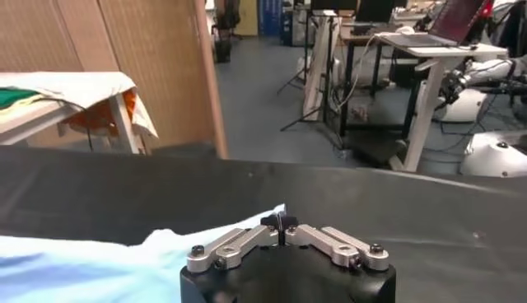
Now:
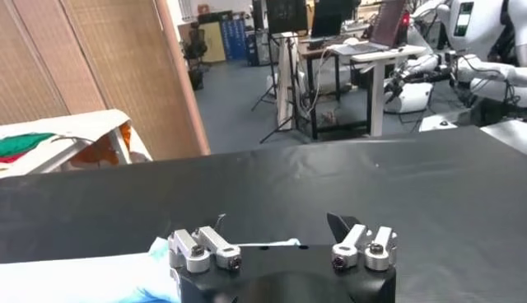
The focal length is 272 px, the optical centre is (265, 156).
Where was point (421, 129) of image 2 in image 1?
[470, 146]
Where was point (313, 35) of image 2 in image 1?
[357, 19]
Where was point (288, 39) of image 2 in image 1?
[331, 18]
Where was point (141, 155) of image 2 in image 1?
[144, 129]
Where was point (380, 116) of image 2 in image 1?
[426, 126]
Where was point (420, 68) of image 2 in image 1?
[486, 74]
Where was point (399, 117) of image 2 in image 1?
[441, 126]
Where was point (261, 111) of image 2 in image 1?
[287, 96]
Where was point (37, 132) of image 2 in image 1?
[18, 87]
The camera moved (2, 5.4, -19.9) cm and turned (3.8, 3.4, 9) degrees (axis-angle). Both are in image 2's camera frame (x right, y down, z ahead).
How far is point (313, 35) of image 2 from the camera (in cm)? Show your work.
In image 1: (357, 19)
Lens distortion: small
With the camera's turn undone = (357, 19) rotated by (-3.8, -3.4, -9) degrees = (317, 32)
Parallax in x = 317 - 313 = 4 px, too small to triangulate
Depth by eye: about 282.7 cm
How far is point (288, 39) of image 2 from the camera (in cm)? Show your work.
In image 1: (331, 18)
Lens distortion: small
With the camera's turn undone = (331, 18) rotated by (-3.8, -3.4, -9) degrees = (292, 34)
Parallax in y = 34 - 39 = -5 px, too small to triangulate
Depth by eye: about 209.0 cm
